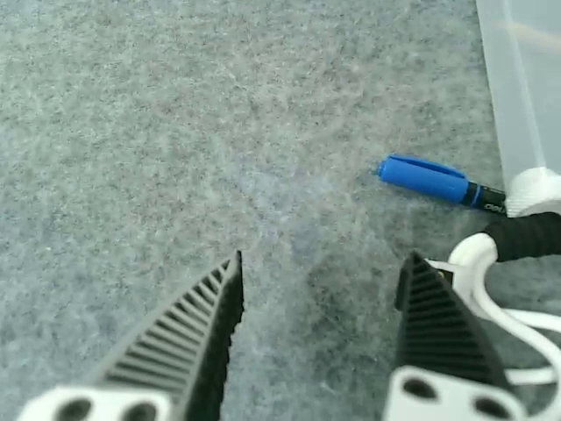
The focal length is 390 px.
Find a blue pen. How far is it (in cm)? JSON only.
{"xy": [429, 181], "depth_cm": 17.8}
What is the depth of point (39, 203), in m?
0.200
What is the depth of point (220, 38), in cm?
22.7
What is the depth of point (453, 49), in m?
0.205
